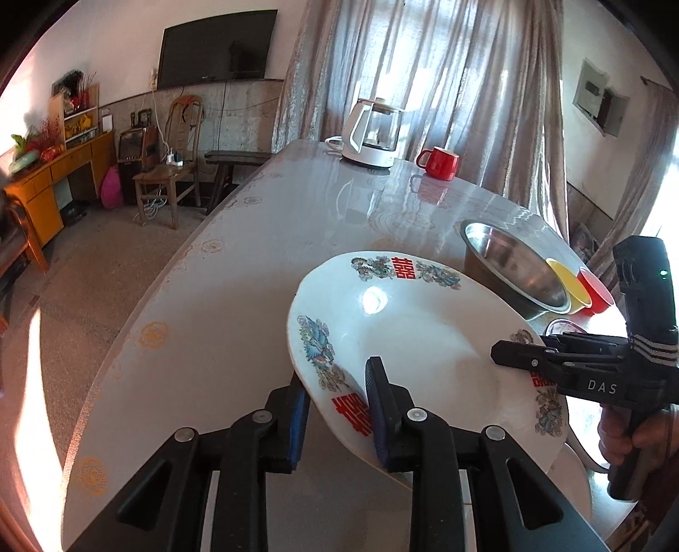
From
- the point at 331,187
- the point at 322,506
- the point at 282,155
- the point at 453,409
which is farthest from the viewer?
the point at 282,155

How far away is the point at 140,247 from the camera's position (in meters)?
1.359

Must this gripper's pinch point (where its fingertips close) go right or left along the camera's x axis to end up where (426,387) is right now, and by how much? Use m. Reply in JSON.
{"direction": "right", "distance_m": 0.060}

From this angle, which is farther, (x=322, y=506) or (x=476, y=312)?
(x=476, y=312)

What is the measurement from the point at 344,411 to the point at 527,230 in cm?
71.8

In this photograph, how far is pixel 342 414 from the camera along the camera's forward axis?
3.73 inches

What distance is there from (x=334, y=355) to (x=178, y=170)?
2.005 m

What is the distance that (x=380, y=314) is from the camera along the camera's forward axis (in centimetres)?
18.9

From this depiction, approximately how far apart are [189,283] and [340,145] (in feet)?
2.043

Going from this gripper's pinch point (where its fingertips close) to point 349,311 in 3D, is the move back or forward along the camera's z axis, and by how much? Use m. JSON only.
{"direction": "forward", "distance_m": 0.044}

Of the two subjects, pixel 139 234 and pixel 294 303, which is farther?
pixel 139 234

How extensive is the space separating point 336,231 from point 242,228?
0.374 feet

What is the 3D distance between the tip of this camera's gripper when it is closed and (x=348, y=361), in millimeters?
15

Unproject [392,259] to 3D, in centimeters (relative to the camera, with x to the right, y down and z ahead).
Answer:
(4.5, -3.1, 21.1)

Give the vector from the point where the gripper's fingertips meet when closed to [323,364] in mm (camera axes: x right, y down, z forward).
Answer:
(-6, -4, -14)

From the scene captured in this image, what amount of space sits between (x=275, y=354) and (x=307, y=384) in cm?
8.6

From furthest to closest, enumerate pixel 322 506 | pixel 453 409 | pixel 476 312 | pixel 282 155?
pixel 282 155
pixel 476 312
pixel 453 409
pixel 322 506

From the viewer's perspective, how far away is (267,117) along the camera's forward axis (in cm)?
153.6

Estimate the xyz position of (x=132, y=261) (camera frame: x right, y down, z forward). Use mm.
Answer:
(-1286, -221, 1254)

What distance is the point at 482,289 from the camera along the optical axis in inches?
8.26

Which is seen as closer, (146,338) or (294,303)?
(294,303)

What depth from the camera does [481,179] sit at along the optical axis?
1.522 metres

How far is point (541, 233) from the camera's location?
59.4cm

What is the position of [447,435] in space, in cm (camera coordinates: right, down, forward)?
(3.3, 4.1, 6.5)

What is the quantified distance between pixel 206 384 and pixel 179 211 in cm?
209.8

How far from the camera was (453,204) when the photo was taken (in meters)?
0.511

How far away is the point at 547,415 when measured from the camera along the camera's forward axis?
12.5cm
